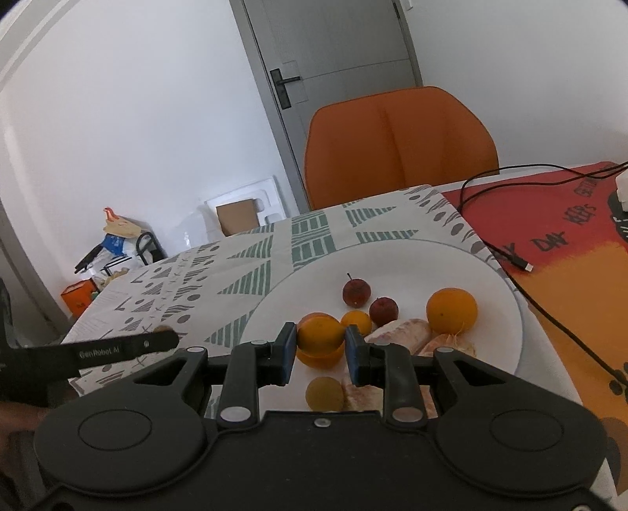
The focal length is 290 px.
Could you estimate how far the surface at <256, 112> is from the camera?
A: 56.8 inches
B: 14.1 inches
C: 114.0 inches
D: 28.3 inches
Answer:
A
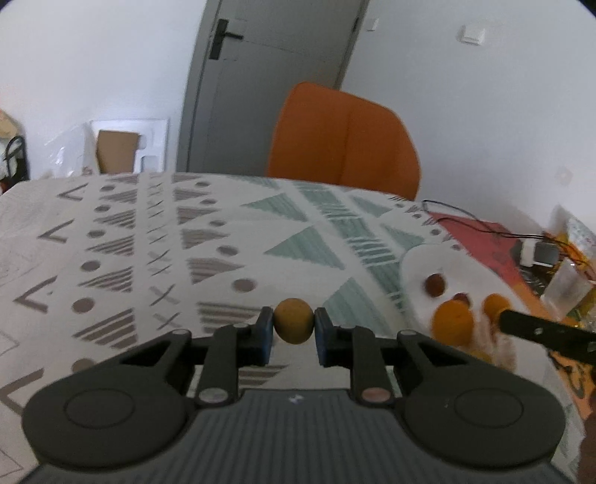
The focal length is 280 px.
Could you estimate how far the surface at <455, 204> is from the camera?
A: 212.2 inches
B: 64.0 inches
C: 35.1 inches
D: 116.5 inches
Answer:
C
